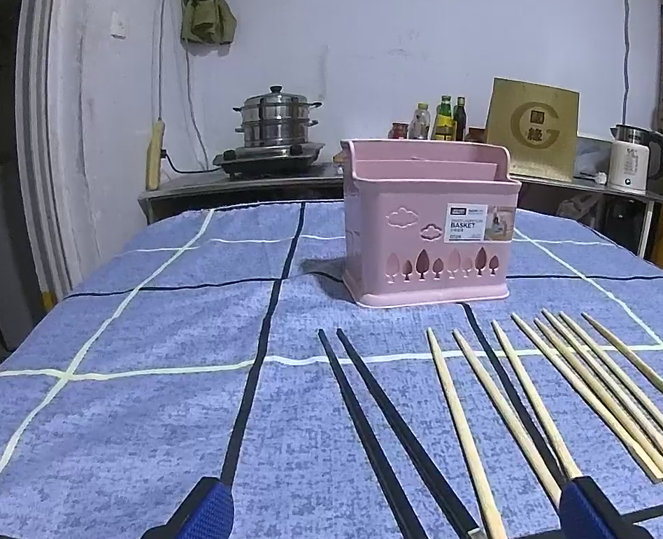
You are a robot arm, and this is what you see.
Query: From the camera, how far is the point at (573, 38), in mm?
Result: That's 1434mm.
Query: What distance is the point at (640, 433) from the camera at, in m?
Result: About 0.187m from the camera.
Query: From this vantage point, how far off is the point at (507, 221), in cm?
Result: 35.8cm or so.
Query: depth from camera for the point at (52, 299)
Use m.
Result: Roughly 1.188m from the viewpoint.
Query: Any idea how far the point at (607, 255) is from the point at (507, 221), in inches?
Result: Straight line: 11.1in.
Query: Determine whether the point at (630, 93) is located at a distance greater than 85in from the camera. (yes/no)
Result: No.
